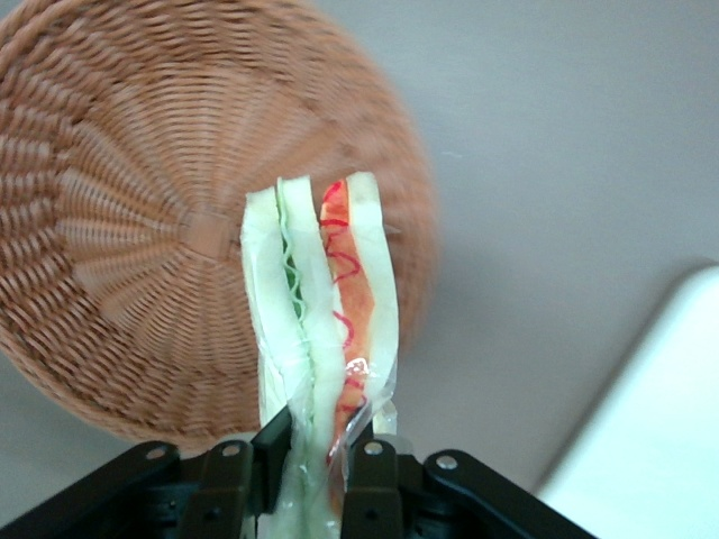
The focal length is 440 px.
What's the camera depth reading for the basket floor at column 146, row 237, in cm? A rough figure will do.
30 centimeters
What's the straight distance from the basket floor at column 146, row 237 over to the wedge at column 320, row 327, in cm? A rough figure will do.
21 centimeters
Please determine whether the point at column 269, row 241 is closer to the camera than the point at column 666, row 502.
Yes
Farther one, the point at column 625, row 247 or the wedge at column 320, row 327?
The point at column 625, row 247
